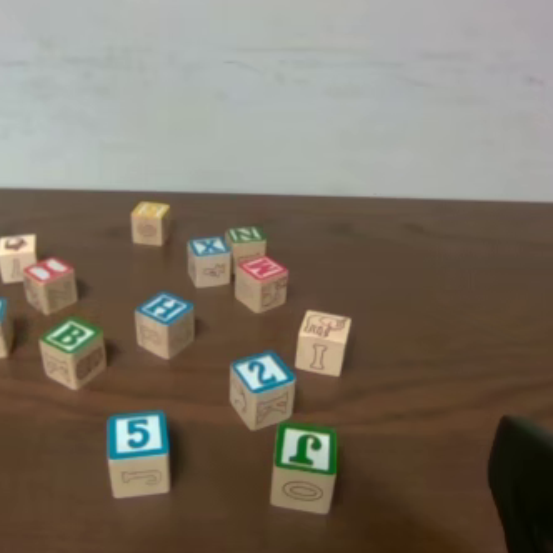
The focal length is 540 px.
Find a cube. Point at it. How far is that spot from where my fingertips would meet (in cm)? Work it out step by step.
Where the fingertips would meet: at (203, 475), depth ≈ 9.5 cm
Cube: at (137, 435), depth ≈ 27.6 cm
Ahead = object depth − fingertip depth = 27.6 − 9.5 = 18.1 cm
Right of the fingertips ≈ -3.4 cm
Down from the fingertips ≈ 4.6 cm
Distance = √(ahead² + right² + down²) = √(18.1² + (-3.4)² + 4.6²) = 19.0 cm
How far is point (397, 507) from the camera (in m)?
0.274
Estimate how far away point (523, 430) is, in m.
0.086
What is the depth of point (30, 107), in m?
0.583
